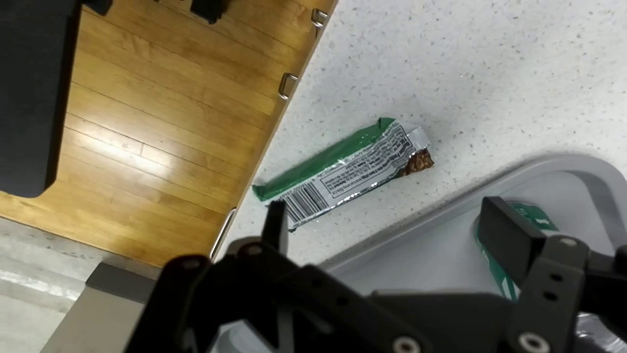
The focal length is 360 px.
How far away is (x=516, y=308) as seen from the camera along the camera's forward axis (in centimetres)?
7.8

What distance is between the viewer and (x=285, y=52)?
1.075m

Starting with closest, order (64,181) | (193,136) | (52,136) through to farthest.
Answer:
1. (52,136)
2. (193,136)
3. (64,181)

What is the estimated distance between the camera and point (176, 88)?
114.3 centimetres

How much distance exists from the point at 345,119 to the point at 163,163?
118.4cm

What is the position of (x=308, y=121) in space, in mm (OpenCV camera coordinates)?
(-6, -36, 258)

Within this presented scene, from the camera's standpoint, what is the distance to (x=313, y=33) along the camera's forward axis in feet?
3.423

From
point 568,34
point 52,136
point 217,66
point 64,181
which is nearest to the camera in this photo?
point 568,34

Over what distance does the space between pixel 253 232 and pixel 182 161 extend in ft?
3.486

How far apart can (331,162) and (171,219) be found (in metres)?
1.323

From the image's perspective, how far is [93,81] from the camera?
1138mm

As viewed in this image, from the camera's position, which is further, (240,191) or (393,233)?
(240,191)

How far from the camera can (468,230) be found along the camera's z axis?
30.6cm

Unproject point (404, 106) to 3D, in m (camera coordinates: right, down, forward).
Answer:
(0.061, -0.046, 0.250)

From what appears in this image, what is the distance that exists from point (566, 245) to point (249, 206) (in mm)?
230

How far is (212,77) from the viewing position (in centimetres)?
112.2

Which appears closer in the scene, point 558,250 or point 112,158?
point 558,250

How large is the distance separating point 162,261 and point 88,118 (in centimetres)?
66.1

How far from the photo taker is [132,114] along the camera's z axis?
1.197m

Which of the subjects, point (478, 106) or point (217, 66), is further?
point (217, 66)

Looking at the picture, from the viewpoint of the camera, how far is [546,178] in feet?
0.909

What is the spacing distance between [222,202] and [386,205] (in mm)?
1158

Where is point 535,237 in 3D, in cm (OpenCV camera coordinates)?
(7.2, 2.1, 11.9)
